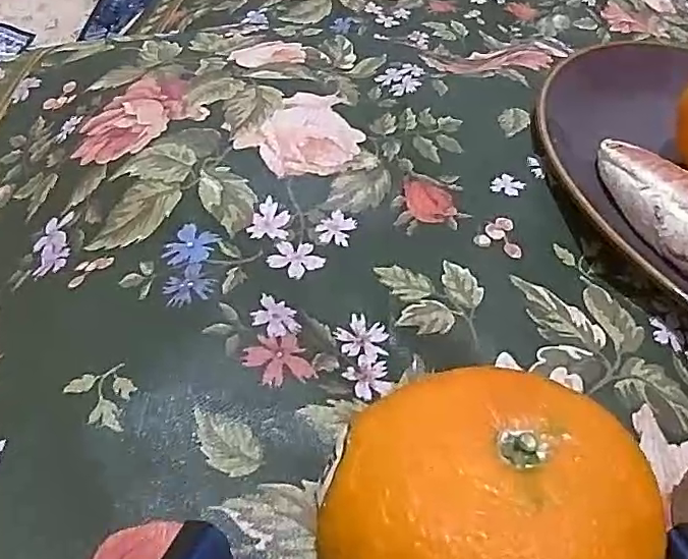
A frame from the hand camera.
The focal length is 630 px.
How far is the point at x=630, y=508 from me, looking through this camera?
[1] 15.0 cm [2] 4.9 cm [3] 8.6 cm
3
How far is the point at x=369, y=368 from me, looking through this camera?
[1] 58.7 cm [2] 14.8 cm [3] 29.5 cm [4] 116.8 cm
2
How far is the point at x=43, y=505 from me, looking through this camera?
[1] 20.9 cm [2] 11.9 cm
2
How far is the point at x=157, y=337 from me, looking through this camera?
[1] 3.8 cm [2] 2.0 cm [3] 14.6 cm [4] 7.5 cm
3
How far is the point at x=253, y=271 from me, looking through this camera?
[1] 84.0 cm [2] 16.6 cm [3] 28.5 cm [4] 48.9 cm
2
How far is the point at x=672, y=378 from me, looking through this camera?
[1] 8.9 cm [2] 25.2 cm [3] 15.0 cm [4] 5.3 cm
3
